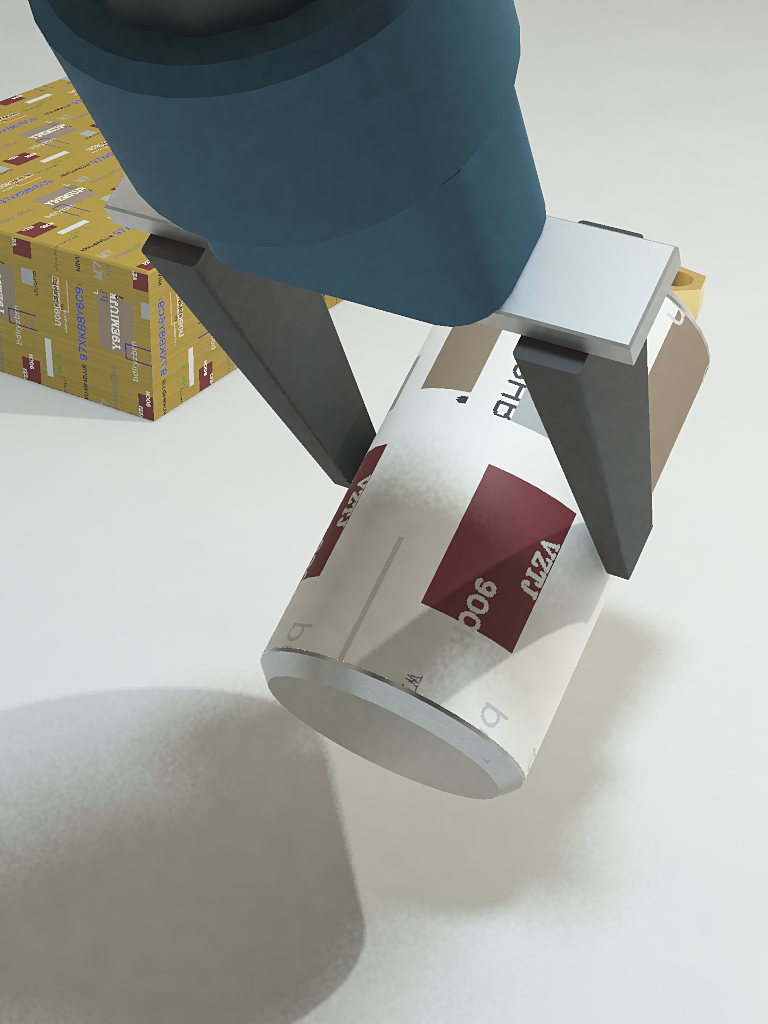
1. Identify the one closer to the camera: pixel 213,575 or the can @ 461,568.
Should be the can @ 461,568.
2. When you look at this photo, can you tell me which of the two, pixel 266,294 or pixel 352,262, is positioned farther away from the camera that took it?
Pixel 266,294 is farther.
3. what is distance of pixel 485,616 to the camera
Roughly 36.2 cm.
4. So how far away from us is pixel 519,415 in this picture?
Its depth is about 37.7 cm.
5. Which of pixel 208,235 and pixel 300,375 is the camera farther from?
My answer is pixel 300,375.
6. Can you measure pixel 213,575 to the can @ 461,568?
The distance is about 18.5 cm.
